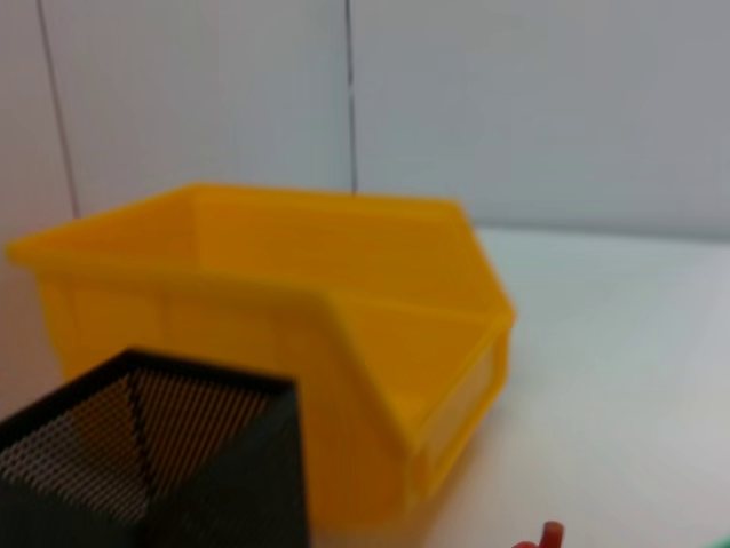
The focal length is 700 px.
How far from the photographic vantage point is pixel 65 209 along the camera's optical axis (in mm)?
426

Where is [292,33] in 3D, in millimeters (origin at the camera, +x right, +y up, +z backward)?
(-65, 216, -630)

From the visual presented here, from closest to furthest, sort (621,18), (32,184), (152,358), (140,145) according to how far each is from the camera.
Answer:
(152,358) → (32,184) → (140,145) → (621,18)

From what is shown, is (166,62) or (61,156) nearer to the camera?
(61,156)

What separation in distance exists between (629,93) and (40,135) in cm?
50.9

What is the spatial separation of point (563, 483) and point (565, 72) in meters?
0.47

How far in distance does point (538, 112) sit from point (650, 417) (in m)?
0.40

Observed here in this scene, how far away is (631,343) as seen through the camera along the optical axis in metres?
0.44

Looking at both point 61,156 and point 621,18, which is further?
point 621,18

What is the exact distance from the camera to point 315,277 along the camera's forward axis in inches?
16.31

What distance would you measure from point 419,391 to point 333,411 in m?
0.12

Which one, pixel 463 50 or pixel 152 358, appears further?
pixel 463 50

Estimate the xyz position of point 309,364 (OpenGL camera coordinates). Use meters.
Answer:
(-0.022, -0.036, -0.275)

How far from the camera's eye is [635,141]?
670 mm

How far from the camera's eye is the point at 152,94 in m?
0.48

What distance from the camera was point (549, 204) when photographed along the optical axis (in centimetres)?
71.6

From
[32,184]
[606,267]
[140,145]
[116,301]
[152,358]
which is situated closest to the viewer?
[152,358]

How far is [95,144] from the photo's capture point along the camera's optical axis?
442 millimetres

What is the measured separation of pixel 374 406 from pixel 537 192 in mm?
501

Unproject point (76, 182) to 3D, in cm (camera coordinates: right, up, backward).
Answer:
(-17.8, 5.7, -43.2)

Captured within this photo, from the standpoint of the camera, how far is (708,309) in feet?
1.56

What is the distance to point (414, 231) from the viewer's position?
375mm

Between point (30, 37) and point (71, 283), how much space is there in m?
0.16
